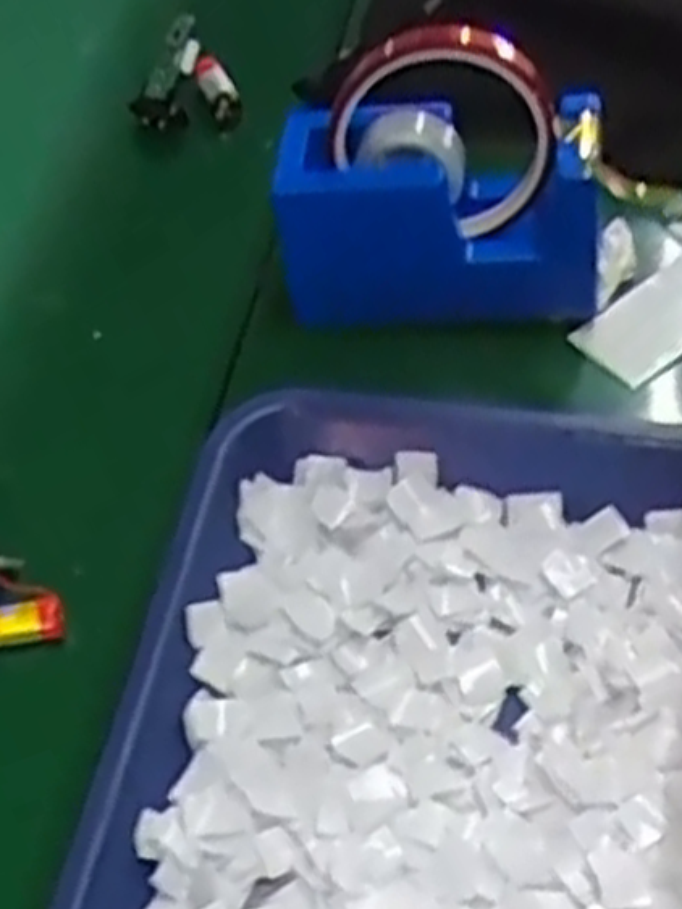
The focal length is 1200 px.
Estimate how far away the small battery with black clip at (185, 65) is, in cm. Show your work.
Opposite edges: (184, 13), (183, 126)
Actual span ≈ 5.9 cm
Span in the image = √((184 - 183)² + (126 - 13)²) = 113 px
Distance from the camera = focal length × actual span / span in the image = 1200 × 5.9 / 113 = 62.7 cm
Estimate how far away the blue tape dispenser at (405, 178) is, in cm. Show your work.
Opposite edges: (270, 186), (596, 186)
Actual span ≈ 13.3 cm
Span in the image = 596 - 270 = 326 px
Distance from the camera = focal length × actual span / span in the image = 1200 × 13.3 / 326 = 49.0 cm
